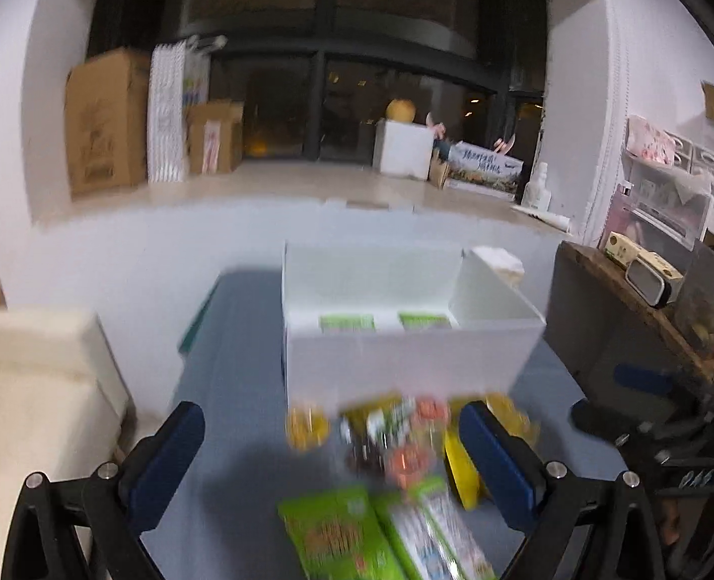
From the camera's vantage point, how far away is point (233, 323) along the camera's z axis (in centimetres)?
42.4

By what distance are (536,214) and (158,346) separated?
112.8cm

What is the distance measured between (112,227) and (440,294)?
2.169 ft

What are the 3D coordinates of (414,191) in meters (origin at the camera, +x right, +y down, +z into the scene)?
(0.155, -0.263, 0.785)

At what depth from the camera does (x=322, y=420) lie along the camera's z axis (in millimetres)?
288

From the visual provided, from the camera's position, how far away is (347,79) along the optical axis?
0.913 metres

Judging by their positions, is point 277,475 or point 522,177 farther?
point 522,177

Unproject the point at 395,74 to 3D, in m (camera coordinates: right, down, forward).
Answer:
(0.153, -0.787, 0.925)

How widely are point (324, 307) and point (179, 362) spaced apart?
0.488m

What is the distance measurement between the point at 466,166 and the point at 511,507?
0.989 metres

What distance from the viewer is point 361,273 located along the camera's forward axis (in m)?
0.459

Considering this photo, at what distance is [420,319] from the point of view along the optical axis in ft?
1.572

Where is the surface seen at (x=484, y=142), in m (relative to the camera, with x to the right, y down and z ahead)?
(0.533, -0.615, 1.099)

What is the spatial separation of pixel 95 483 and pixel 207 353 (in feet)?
1.120

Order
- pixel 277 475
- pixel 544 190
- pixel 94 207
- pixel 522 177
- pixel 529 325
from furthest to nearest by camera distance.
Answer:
pixel 522 177 → pixel 544 190 → pixel 94 207 → pixel 529 325 → pixel 277 475

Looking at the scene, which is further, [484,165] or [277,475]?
[484,165]

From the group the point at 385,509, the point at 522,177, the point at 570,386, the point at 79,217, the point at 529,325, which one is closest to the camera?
the point at 385,509

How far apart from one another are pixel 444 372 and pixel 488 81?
3.905 feet

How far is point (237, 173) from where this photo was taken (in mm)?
764

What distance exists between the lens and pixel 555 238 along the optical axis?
2.363 feet

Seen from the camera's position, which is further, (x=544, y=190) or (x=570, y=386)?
(x=544, y=190)

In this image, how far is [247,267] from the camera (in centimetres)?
59.4

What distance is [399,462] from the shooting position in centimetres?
24.4
